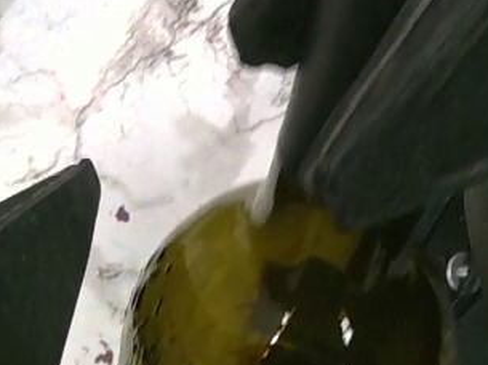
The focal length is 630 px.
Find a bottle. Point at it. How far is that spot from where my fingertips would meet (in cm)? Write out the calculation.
Where the fingertips would meet: pixel (280, 182), depth ≈ 14.9 cm
Bottle: pixel (288, 346), depth ≈ 10.9 cm
Forward = object depth - fingertip depth = 10.9 - 14.9 = -4.0 cm
Right of the fingertips ≈ 0.3 cm
Down from the fingertips ≈ 2.4 cm
Total distance = √(forward² + right² + down²) = √((-4.0)² + 0.3² + 2.4²) = 4.7 cm
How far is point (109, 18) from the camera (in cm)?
39.2
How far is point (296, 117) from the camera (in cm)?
8.7
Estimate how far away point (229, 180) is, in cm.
39.9
